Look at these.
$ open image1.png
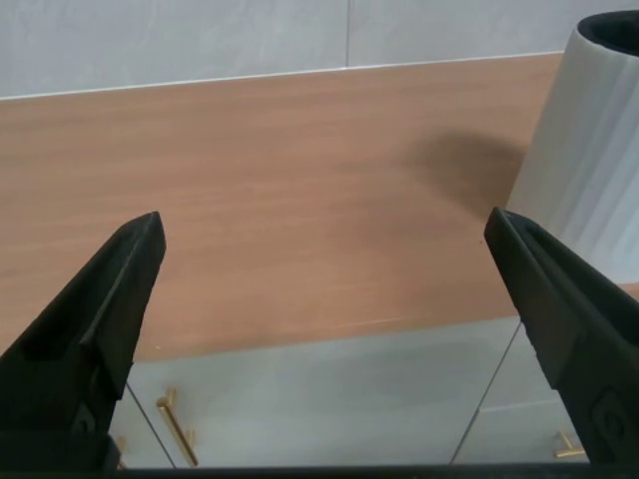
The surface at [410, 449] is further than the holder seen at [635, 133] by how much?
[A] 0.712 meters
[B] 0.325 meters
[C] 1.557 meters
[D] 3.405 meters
[B] 0.325 meters
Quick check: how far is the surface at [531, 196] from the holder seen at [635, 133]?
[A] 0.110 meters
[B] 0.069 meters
[A] 0.110 meters
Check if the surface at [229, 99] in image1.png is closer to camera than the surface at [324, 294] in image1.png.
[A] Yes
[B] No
[B] No
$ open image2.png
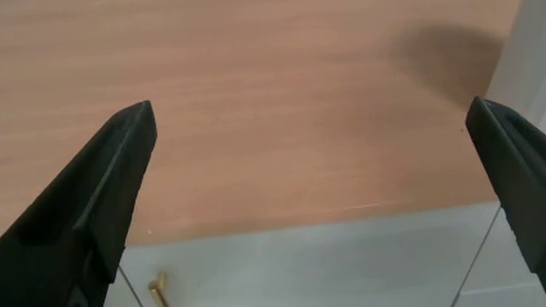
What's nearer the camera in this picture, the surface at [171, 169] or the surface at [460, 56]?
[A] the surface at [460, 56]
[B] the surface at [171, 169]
[B] the surface at [171, 169]
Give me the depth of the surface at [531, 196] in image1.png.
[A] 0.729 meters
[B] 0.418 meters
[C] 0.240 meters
[B] 0.418 meters
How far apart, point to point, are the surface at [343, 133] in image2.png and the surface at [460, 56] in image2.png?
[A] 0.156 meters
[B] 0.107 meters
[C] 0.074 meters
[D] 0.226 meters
[D] 0.226 meters
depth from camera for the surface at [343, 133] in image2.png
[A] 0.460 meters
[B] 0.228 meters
[A] 0.460 meters
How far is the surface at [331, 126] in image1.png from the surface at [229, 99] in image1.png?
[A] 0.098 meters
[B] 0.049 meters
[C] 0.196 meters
[C] 0.196 meters
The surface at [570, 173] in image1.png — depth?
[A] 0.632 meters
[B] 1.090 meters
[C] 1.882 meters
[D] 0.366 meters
[D] 0.366 meters
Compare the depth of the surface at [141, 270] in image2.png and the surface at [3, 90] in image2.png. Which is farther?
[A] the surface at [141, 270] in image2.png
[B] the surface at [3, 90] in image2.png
[B] the surface at [3, 90] in image2.png
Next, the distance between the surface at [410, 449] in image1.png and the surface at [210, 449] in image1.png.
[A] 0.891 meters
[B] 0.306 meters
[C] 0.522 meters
[B] 0.306 meters
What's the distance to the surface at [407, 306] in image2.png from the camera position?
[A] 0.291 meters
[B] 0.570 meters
[B] 0.570 meters
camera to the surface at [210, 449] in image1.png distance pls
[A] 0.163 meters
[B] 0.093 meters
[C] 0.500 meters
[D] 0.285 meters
[C] 0.500 meters
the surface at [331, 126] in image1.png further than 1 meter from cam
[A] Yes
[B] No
[B] No
